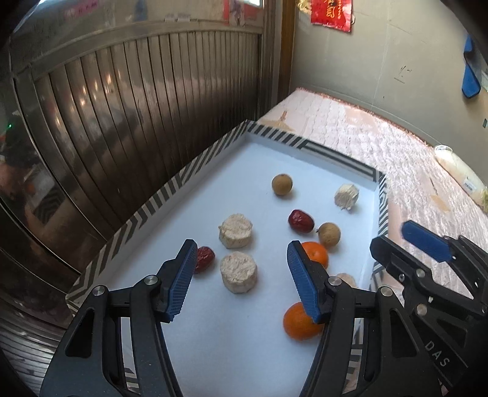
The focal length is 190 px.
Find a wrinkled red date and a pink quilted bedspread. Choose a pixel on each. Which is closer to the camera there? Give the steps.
Wrinkled red date: pixel (206, 255), depth ≈ 15.5 cm
Pink quilted bedspread: pixel (322, 122), depth ≈ 37.0 cm
Comparison: 15.5 < 37.0
Answer: wrinkled red date
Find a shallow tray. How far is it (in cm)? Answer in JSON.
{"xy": [229, 345], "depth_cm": 11.8}
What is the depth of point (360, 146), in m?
0.313
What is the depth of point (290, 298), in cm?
14.4
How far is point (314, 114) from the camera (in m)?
0.395
